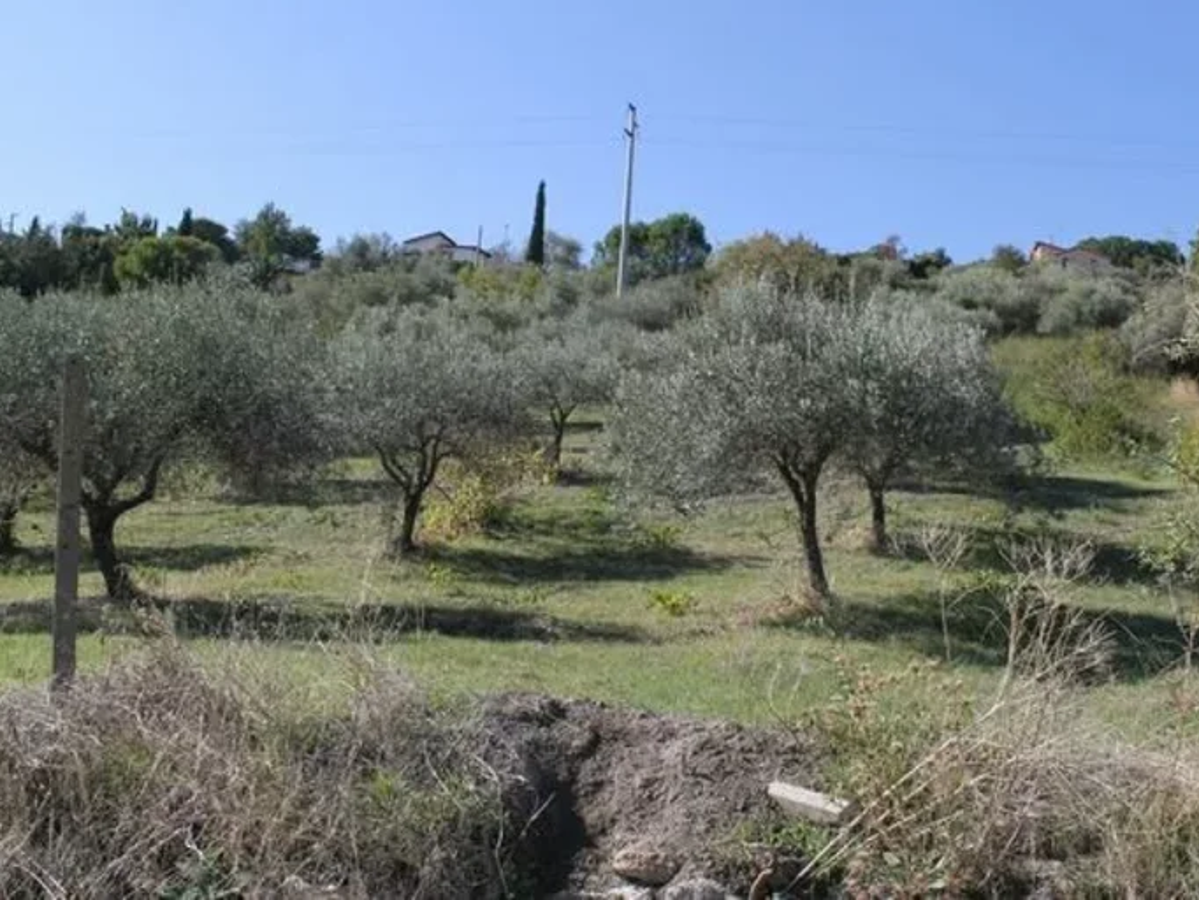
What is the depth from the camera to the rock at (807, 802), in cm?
525.8
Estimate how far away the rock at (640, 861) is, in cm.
521.1
